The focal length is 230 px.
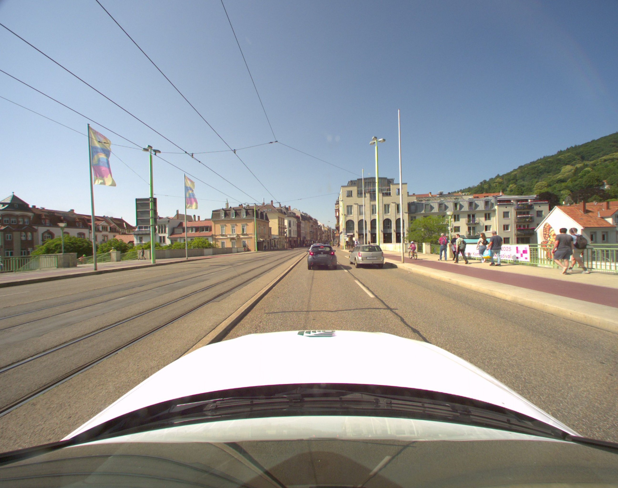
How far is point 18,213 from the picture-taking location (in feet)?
190

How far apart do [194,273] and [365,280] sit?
920 cm

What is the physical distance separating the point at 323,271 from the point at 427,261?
7214 millimetres

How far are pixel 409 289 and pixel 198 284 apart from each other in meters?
7.51

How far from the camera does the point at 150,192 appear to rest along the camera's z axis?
70.2 ft

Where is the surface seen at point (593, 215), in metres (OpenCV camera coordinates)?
(46.09, -4.40, 38.07)

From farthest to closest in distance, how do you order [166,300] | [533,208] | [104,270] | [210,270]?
1. [533,208]
2. [104,270]
3. [210,270]
4. [166,300]

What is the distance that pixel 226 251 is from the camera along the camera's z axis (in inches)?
1801

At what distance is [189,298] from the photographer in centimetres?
653

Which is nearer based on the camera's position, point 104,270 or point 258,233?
point 104,270

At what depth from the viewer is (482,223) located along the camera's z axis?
50.9 metres

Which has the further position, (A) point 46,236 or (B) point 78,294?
(A) point 46,236

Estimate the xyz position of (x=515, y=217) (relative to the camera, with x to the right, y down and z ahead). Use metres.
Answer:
(43.18, -5.23, 49.42)

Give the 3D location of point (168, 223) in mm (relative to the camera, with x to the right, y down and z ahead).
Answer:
(-37623, -4868, 60131)

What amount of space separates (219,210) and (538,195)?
243 ft

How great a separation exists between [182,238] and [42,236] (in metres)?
40.0

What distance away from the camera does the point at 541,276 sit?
26.5 ft

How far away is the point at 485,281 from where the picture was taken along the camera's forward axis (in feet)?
24.9

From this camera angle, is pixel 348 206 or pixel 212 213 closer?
pixel 348 206

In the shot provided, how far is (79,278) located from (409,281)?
1761 centimetres

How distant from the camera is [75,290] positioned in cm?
880

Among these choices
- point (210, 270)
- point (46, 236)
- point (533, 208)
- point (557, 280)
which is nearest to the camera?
point (557, 280)

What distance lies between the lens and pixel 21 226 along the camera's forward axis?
191ft
